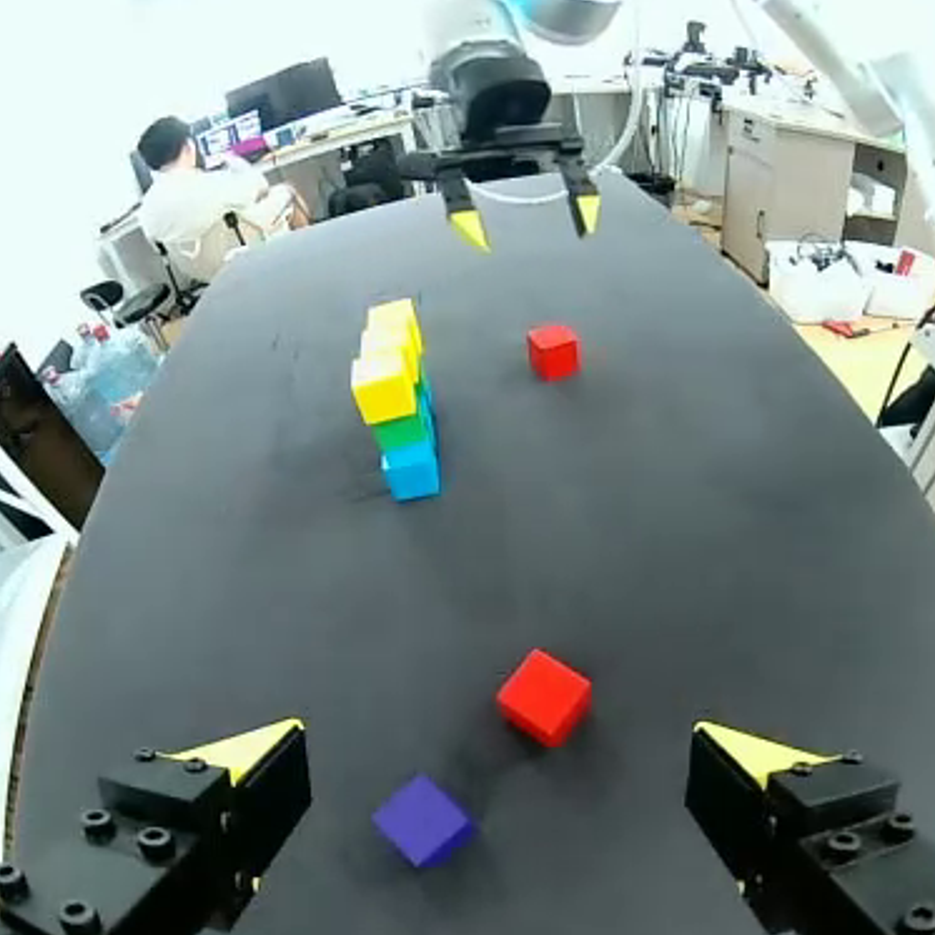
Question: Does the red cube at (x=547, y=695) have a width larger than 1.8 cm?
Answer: Yes

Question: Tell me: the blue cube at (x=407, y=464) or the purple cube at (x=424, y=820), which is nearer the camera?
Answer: The purple cube is in front.

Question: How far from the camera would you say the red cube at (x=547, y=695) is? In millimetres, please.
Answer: Around 225 mm.

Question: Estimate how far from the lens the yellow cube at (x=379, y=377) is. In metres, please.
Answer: About 0.281 m from the camera.

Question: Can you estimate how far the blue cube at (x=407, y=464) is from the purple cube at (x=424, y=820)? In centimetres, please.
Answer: Roughly 20.6 cm.

